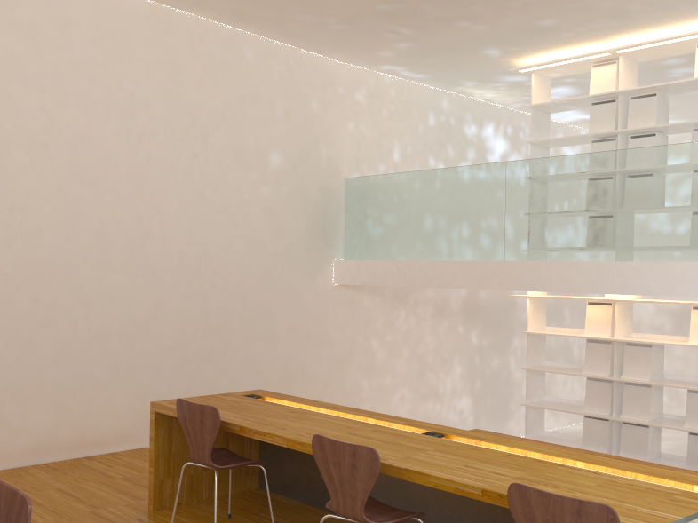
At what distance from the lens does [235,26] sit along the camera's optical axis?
21.3 ft

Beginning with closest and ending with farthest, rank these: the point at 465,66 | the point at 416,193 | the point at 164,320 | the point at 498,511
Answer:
1. the point at 498,511
2. the point at 164,320
3. the point at 416,193
4. the point at 465,66

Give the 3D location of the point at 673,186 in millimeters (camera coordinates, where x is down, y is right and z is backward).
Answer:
(-490, 2106, -5044)

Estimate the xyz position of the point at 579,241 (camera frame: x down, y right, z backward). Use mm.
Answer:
(-145, 1636, -5538)

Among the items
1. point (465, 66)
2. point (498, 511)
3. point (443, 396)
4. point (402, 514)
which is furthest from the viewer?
point (443, 396)

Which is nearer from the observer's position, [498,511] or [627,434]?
[498,511]

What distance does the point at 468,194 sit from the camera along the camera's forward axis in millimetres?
6284

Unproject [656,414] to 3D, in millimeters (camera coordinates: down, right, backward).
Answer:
(1259, 2537, -6393)

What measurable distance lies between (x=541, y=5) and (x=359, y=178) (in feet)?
7.53

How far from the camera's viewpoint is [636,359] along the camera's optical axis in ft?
21.1

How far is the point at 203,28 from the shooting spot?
6331 mm

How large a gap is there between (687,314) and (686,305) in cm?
12

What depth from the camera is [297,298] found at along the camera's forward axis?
6.99 metres

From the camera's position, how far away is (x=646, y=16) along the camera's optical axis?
5.81 metres

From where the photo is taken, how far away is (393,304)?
7.83m

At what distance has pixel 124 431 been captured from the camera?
19.3 ft

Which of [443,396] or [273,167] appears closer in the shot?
[273,167]

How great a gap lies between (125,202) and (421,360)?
3.58 m

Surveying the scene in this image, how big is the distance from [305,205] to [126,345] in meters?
2.05

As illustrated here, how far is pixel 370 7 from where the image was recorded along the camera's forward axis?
5.97 m

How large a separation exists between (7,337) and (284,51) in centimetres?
329

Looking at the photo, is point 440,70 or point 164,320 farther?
point 440,70

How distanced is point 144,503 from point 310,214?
322 cm
